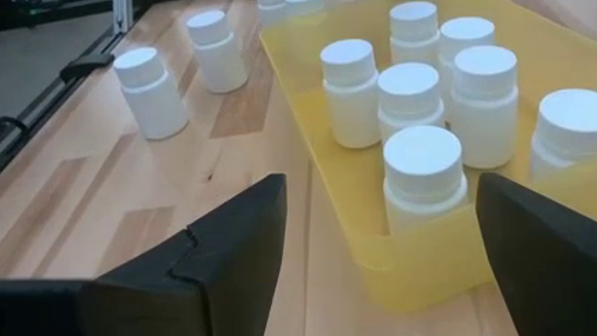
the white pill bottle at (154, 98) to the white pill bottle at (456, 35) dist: 24.3 cm
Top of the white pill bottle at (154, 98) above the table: 7.3 cm
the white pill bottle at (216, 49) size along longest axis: 7.6 cm
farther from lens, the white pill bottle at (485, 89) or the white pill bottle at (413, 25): the white pill bottle at (413, 25)
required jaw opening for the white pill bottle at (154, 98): 4.1 cm
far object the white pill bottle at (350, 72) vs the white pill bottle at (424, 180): the white pill bottle at (350, 72)
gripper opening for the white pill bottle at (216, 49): 4.0 cm
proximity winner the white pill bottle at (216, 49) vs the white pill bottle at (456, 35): the white pill bottle at (456, 35)
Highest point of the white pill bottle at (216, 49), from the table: 7.3 cm
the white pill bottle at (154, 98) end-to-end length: 7.8 cm
